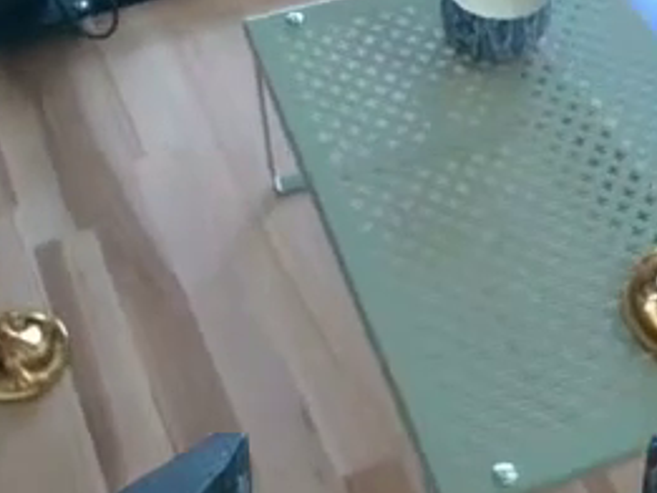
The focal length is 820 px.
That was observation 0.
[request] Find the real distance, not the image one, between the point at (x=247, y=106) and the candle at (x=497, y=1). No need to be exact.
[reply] 27 centimetres
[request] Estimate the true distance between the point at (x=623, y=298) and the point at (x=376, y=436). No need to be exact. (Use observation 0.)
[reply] 19 centimetres
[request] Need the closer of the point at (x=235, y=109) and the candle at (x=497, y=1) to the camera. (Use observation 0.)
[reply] the candle at (x=497, y=1)
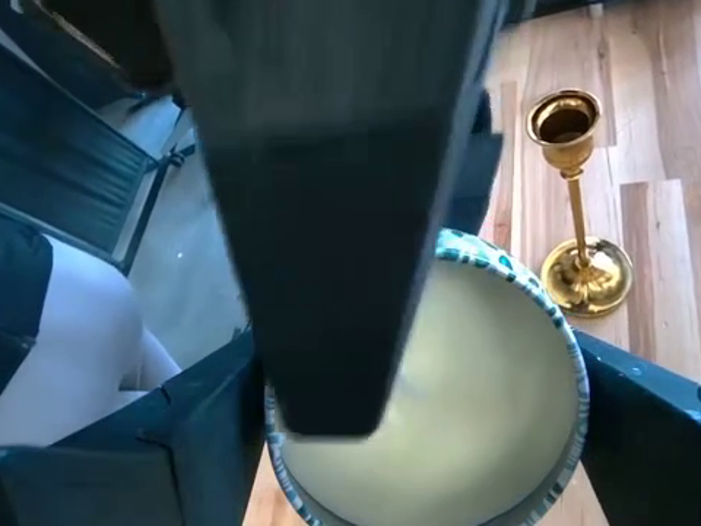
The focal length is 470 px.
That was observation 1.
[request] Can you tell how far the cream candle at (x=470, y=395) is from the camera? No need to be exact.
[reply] 9 centimetres
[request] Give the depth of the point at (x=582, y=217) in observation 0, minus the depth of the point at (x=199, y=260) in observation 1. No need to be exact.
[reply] -149 centimetres
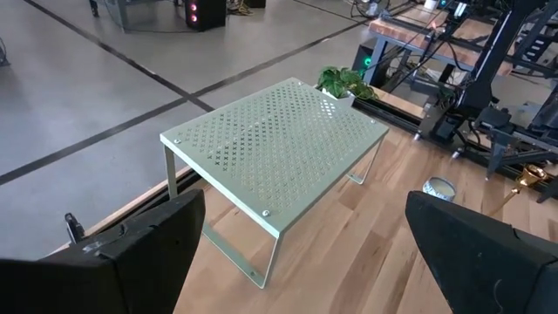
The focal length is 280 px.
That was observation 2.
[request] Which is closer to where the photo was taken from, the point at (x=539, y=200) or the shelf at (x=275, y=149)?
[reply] the shelf at (x=275, y=149)
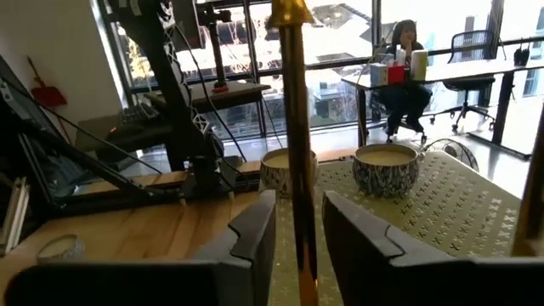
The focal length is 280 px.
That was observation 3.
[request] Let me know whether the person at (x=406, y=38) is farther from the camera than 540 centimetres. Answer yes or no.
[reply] no
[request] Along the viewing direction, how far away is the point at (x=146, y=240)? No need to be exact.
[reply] 50 centimetres
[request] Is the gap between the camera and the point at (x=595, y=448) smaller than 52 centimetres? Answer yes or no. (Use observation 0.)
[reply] yes
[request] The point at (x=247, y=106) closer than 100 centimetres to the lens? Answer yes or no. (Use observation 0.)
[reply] yes
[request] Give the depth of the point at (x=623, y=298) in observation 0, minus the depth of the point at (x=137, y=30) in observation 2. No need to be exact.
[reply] -270 centimetres
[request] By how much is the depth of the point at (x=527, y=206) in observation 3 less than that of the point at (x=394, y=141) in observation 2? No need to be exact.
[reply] 68 centimetres
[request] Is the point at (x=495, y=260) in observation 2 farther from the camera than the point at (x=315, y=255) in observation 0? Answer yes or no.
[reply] no
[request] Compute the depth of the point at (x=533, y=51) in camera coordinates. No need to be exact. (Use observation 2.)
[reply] 161 centimetres
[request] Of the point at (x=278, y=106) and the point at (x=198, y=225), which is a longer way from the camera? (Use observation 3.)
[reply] the point at (x=278, y=106)
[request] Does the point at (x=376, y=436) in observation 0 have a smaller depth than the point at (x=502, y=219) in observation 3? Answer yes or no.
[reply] no
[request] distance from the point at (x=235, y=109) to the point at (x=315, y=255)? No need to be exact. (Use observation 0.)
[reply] 16 centimetres
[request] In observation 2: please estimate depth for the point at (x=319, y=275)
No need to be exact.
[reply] 45 centimetres
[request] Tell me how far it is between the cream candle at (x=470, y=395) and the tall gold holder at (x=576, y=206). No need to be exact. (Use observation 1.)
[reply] 22 centimetres
